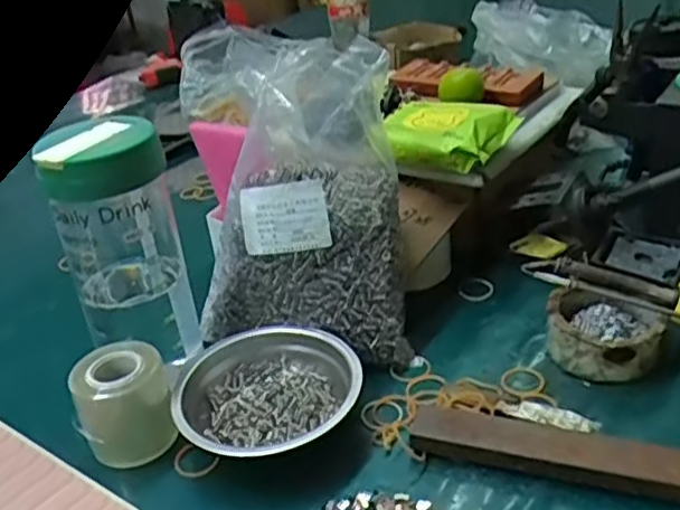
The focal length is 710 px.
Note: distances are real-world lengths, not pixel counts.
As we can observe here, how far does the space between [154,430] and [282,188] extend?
19.3 cm

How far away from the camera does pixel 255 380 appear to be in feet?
1.745

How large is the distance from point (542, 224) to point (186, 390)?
37.3 centimetres

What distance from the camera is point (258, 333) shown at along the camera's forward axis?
55.0 cm

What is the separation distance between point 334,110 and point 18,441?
32.2 centimetres

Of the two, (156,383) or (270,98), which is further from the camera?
(270,98)

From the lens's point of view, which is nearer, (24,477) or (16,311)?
(24,477)

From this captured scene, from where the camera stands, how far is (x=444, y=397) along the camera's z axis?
0.510 metres

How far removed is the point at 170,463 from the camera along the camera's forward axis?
0.489 meters

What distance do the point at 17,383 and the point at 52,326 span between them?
7.2 cm

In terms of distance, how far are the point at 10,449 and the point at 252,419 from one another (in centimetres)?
15.6

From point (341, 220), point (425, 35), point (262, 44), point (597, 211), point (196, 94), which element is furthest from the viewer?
point (425, 35)

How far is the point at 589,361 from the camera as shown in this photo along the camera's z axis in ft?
1.661

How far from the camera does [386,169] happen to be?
1.913 feet

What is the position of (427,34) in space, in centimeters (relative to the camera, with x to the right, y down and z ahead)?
(16.8, -42.3, 136.3)

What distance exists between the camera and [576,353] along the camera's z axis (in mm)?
510

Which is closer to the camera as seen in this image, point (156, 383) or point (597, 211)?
point (156, 383)

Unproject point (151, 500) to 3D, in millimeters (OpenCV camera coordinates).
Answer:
(-122, 159, 461)

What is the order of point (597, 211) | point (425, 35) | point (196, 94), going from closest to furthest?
point (597, 211), point (196, 94), point (425, 35)

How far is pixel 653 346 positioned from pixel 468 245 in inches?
8.08

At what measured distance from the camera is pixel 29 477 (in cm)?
43.6

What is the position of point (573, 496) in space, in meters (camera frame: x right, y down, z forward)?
(0.140, 0.144, 0.426)

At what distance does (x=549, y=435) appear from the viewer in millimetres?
446
